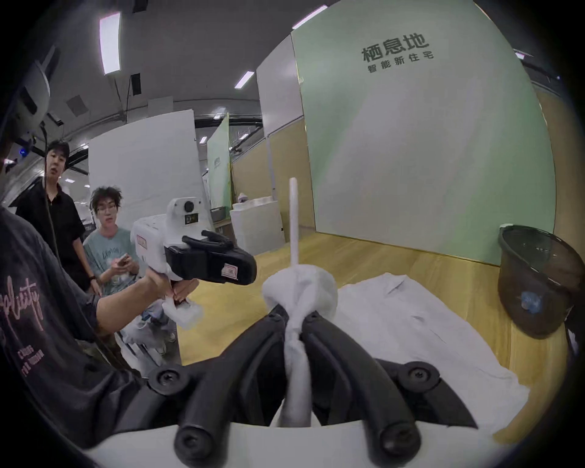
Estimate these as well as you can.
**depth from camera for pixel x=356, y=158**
Its depth is about 66.4cm.

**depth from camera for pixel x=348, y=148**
Its depth is about 68.1cm.

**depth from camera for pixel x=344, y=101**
Its depth is about 60.9cm.

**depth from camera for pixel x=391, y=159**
Its depth is about 54.9cm.

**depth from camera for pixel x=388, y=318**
Its depth is about 29.9cm.

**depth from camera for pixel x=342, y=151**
Its depth is about 70.6cm.

